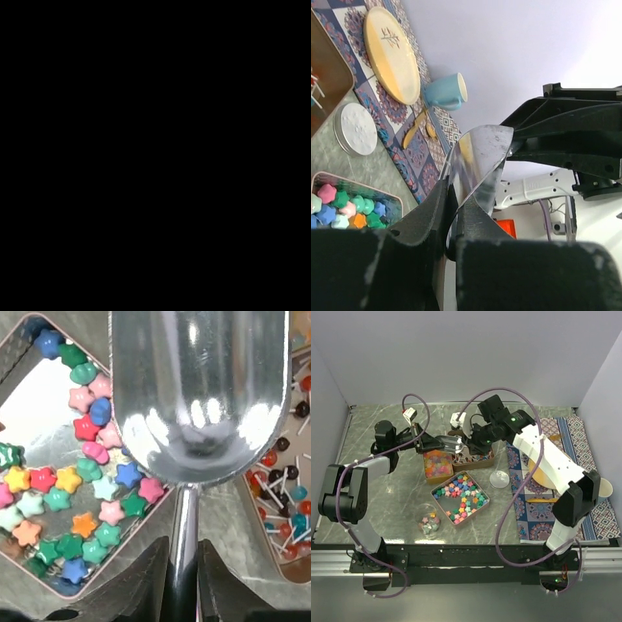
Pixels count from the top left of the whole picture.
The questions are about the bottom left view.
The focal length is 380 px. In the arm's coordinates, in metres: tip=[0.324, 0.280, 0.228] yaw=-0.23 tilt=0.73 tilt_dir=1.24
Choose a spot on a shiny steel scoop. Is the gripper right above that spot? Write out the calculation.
Shiny steel scoop: at (198, 369)
Spot straight below the gripper: (182, 548)
Offset right in the picture ≈ 0.005 m
Offset up in the picture ≈ 0.064 m
Picture right, in the arm's axes = (cos(yaw), sin(yaw)) = (cos(-0.23), sin(-0.23)) = (0.974, -0.228)
Picture up, in the arm's axes = (-sin(yaw), cos(yaw)) = (0.228, 0.974)
Move = offset right × picture right + offset up × picture up = 0.005 × (0.974, -0.228) + 0.064 × (0.228, 0.974) = (0.019, 0.061) m
Goal = tip + move = (0.324, 0.280) + (0.019, 0.061) = (0.343, 0.341) m
Length of the move = √(0.019² + 0.061²) = 0.064 m
Lined up (within 0.02 m)? 0.064 ≥ 0.02, so no
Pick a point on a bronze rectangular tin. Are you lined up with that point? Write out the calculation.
Bronze rectangular tin: at (36, 402)
Spot straight below the gripper: (182, 548)
Offset right in the picture ≈ -0.121 m
Offset up in the picture ≈ 0.077 m
Picture right, in the arm's axes = (cos(yaw), sin(yaw)) = (cos(-0.23), sin(-0.23)) = (0.974, -0.228)
Picture up, in the arm's axes = (-sin(yaw), cos(yaw)) = (0.228, 0.974)
Move = offset right × picture right + offset up × picture up = -0.121 × (0.974, -0.228) + 0.077 × (0.228, 0.974) = (-0.100, 0.103) m
Goal = tip + move = (0.324, 0.280) + (-0.100, 0.103) = (0.224, 0.383) m
Length of the move = √((-0.100)² + 0.103²) = 0.144 m
Lined up (within 0.02 m)? 0.144 ≥ 0.02, so no
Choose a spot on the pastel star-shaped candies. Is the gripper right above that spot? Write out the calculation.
Pastel star-shaped candies: at (26, 478)
Spot straight below the gripper: (182, 548)
Offset right in the picture ≈ -0.129 m
Offset up in the picture ≈ 0.011 m
Picture right, in the arm's axes = (cos(yaw), sin(yaw)) = (cos(-0.23), sin(-0.23)) = (0.974, -0.228)
Picture up, in the arm's axes = (-sin(yaw), cos(yaw)) = (0.228, 0.974)
Move = offset right × picture right + offset up × picture up = -0.129 × (0.974, -0.228) + 0.011 × (0.228, 0.974) = (-0.123, 0.040) m
Goal = tip + move = (0.324, 0.280) + (-0.123, 0.040) = (0.201, 0.320) m
Length of the move = √((-0.123)² + 0.040²) = 0.129 m
Lined up (within 0.02 m)? 0.129 ≥ 0.02, so no
